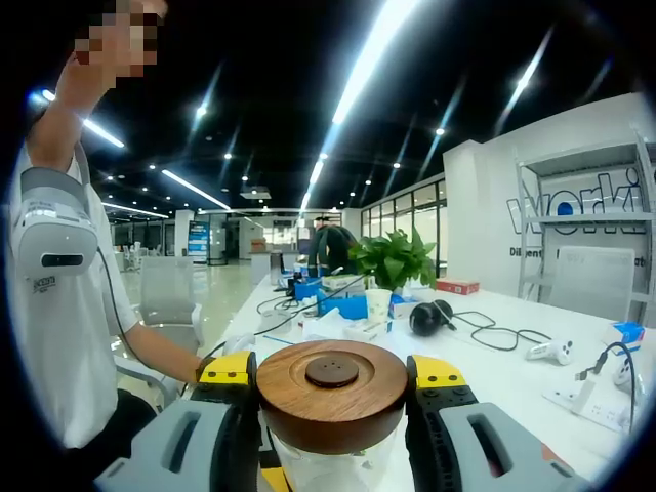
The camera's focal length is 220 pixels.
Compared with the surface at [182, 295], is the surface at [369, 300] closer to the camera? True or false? True.
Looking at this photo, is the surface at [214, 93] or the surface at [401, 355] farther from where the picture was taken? The surface at [214, 93].
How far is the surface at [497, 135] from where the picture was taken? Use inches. 84.1 inches.
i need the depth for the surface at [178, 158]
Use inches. 115.5 inches.
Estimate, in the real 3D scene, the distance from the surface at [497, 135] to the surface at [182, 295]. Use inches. 153.9 inches.
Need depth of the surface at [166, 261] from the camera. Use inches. 45.2 inches.
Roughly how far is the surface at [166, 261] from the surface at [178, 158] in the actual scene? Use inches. 121.3 inches.
